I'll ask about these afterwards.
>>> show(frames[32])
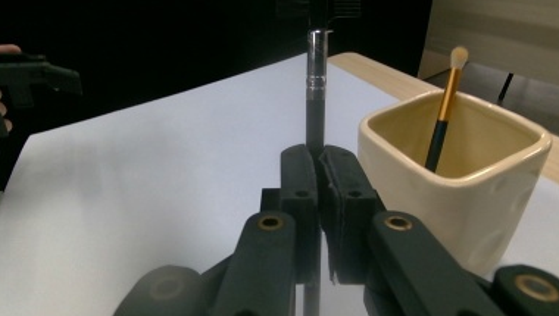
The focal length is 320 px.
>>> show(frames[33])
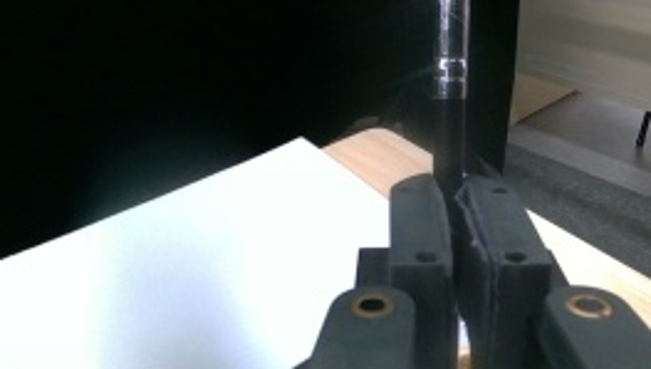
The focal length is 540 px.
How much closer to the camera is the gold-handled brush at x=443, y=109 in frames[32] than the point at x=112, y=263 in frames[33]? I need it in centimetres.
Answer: 27.2 cm
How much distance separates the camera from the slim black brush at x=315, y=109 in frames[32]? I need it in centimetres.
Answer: 11.1 cm
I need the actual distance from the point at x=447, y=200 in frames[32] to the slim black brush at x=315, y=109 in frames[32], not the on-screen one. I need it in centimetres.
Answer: 8.9 cm
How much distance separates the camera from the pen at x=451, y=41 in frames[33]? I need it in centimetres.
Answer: 10.9 cm
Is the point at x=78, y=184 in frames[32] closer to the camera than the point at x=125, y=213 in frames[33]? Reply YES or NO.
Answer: YES
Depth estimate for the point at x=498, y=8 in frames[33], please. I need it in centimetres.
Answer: 115.9 cm
